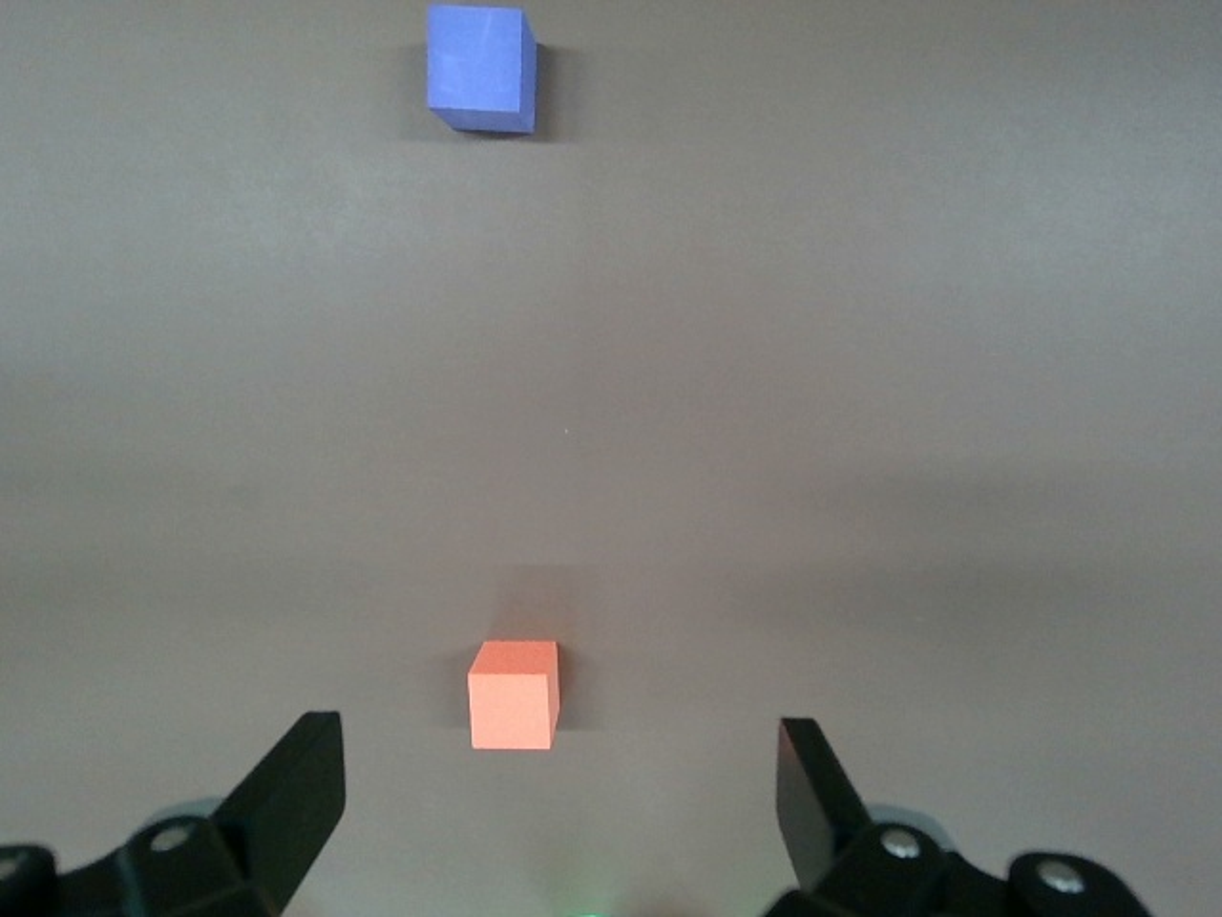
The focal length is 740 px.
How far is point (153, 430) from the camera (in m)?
0.58
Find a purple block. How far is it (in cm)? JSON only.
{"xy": [480, 65], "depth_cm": 46.2}
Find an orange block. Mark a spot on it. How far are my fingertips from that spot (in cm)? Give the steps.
Where the fingertips would meet: at (567, 730), depth ~ 16.4 cm
Orange block: at (512, 698), depth ~ 55.8 cm
Forward = object depth - fingertip depth = 55.8 - 16.4 = 39.4 cm
Right of the fingertips ~ -6.7 cm
Down from the fingertips ~ 11.9 cm
Distance = sqrt(forward**2 + right**2 + down**2) = sqrt(39.4**2 + (-6.7)**2 + 11.9**2) = 41.7 cm
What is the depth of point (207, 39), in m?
0.52
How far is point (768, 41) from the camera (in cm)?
50.6
